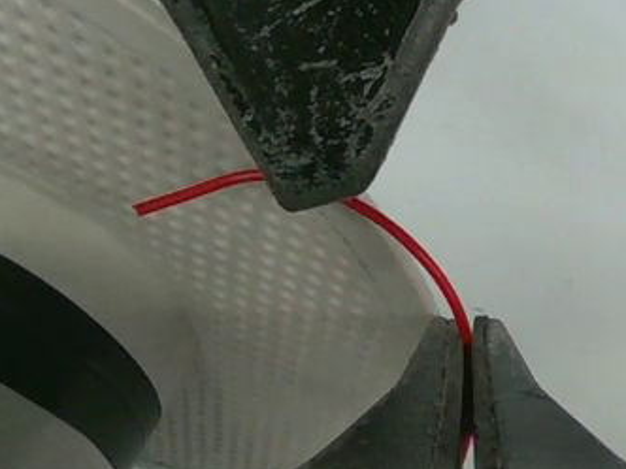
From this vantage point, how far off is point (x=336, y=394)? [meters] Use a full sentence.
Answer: The distance from the camera to point (x=336, y=394) is 0.190m.
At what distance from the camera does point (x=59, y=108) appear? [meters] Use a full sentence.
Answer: The z-distance from the camera to point (x=59, y=108) is 0.158m.
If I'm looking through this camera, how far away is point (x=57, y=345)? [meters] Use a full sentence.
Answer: From where the picture was taken, point (x=57, y=345) is about 0.174m away.
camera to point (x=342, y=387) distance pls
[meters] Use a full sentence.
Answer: The photo places point (x=342, y=387) at a depth of 0.188m.
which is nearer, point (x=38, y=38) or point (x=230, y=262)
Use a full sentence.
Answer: Of the two, point (x=38, y=38) and point (x=230, y=262), the one nearest the camera is point (x=38, y=38).
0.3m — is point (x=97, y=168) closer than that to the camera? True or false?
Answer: true
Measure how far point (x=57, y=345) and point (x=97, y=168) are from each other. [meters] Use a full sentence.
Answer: Between point (x=57, y=345) and point (x=97, y=168), the distance is 0.037m.
